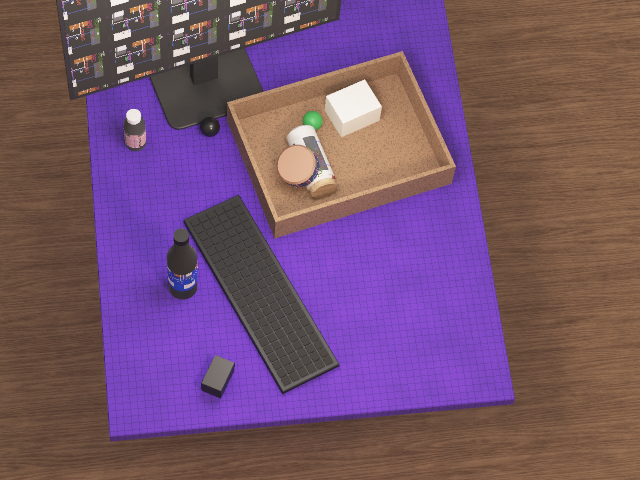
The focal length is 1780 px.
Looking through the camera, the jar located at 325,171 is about 12.2 ft away.
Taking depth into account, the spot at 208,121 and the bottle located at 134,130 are 0.5 ft apart.
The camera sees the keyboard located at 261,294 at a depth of 11.9 ft.
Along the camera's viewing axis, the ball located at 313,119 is 12.4 ft out.
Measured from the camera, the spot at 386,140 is 12.5 ft away.
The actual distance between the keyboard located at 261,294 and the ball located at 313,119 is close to 1.4 ft.
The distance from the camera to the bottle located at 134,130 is 12.1 ft.
